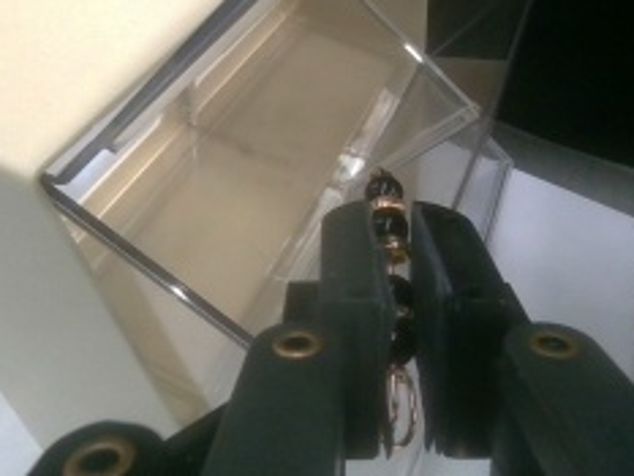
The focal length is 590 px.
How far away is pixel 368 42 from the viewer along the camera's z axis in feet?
1.160

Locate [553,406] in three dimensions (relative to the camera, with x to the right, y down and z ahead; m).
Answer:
(0.024, 0.017, 0.060)

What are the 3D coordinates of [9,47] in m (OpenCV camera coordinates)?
(-0.065, -0.040, 0.124)

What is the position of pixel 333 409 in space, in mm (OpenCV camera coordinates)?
(2, 18, 61)

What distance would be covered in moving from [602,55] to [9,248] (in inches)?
53.35

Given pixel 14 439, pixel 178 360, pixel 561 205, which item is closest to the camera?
pixel 178 360

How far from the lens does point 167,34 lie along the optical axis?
13.5 cm

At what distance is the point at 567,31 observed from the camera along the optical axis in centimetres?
121.5

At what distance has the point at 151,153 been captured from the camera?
27.3 cm

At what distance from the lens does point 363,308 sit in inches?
3.20

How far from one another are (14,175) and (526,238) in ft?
1.336

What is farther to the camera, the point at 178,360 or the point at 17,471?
the point at 17,471

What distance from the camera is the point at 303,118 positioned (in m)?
0.306

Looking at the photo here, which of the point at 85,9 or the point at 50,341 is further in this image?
the point at 50,341

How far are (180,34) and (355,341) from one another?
91 millimetres

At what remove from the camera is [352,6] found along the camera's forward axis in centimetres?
36.6

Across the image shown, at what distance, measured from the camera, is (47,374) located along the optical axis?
0.198 m

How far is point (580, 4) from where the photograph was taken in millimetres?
1156

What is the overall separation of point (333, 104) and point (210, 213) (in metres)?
0.100

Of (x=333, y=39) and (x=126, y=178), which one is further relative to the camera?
(x=333, y=39)

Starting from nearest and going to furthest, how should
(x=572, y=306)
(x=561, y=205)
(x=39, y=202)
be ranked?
(x=39, y=202) < (x=572, y=306) < (x=561, y=205)

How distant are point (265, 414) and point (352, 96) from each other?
11.11 inches

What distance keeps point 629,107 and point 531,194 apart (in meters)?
1.032
